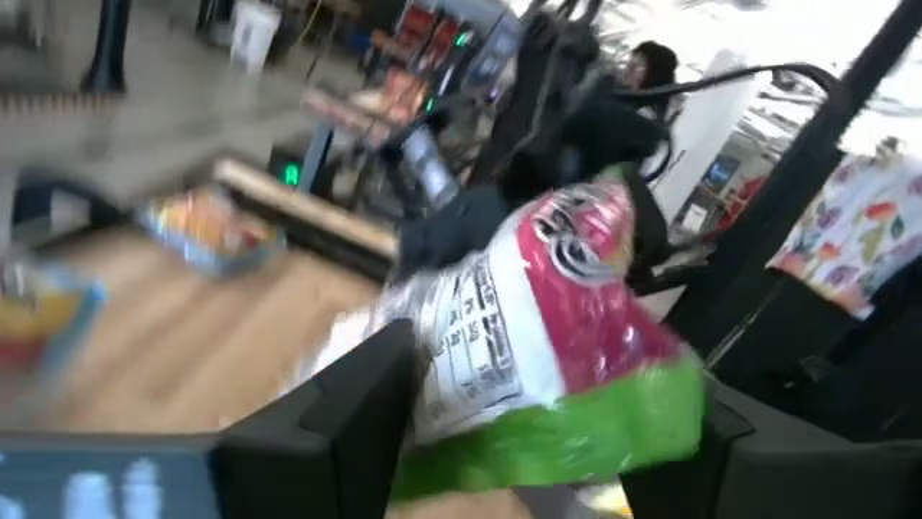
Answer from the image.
(1) distance from camera to the packet seen at (555, 346)? No need to be exact. Tell me briefly.
Solution: Relative to the camera, the packet seen at (555, 346) sits at a depth of 0.08 m.
